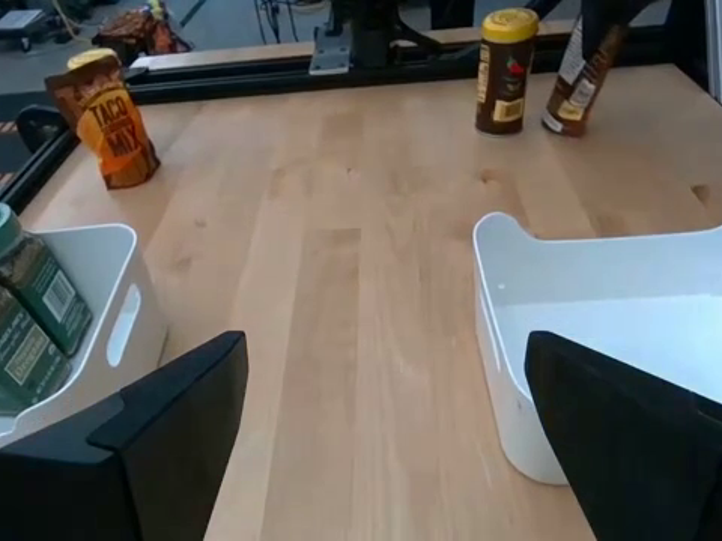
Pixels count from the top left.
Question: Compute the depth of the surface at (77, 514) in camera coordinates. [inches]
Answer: 1.9 in.

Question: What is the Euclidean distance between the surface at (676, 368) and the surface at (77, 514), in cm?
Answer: 33.3 cm.

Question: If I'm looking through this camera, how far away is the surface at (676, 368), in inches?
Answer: 11.7 in.

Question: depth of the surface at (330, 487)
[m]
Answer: 0.262 m.

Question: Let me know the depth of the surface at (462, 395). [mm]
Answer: 297 mm.

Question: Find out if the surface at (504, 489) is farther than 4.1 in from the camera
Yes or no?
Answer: Yes.

